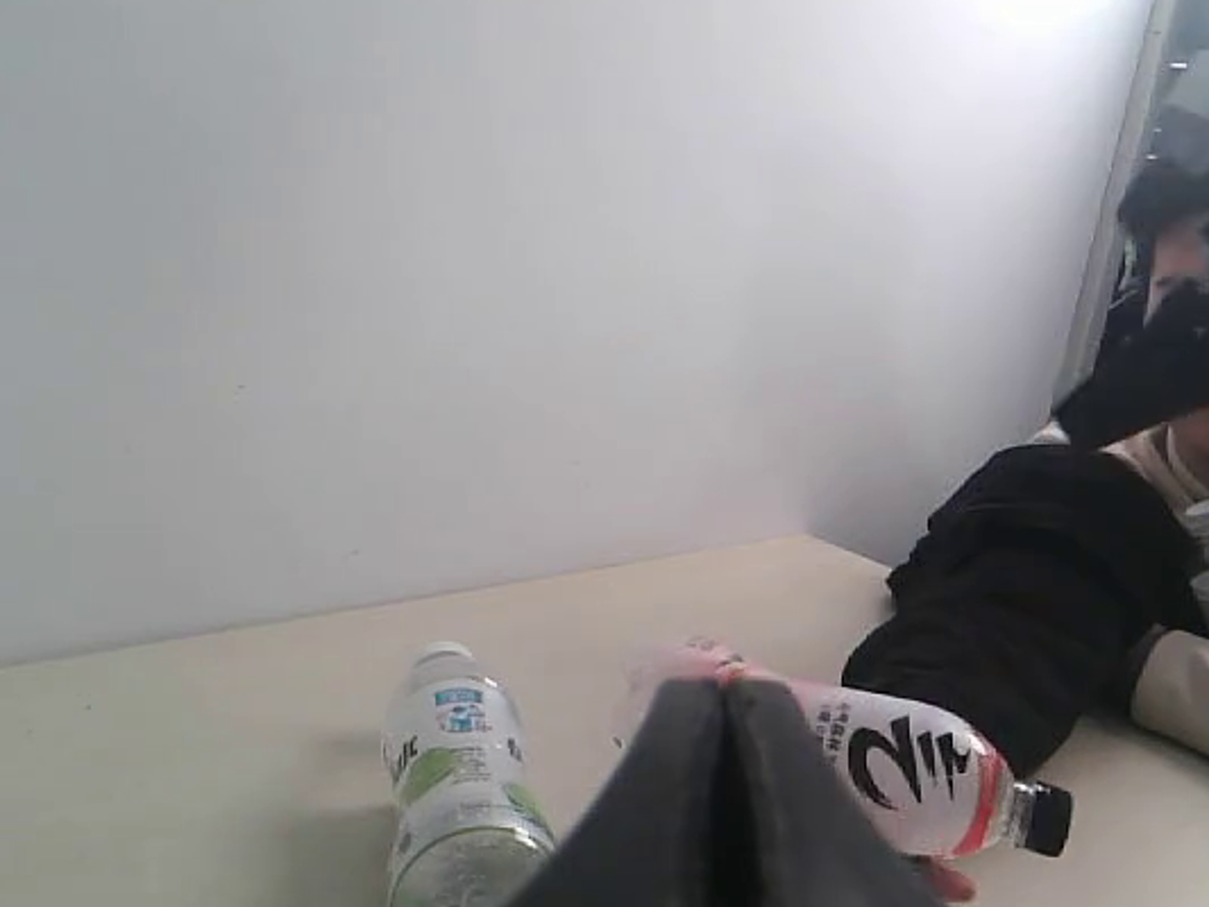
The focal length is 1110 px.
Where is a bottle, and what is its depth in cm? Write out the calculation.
Position in the image: (470, 842)
Edges: (397, 806), (533, 801)
Apparent size = sqrt((533 - 397)**2 + (806 - 801)**2) = 136 px
Physical size ~ 5.6 cm
Distance from the camera = focal length * physical size / apparent size = 1110 * 5.6 / 136 = 45.7 cm
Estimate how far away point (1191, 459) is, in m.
0.81
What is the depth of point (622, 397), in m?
0.95
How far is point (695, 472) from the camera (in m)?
1.05
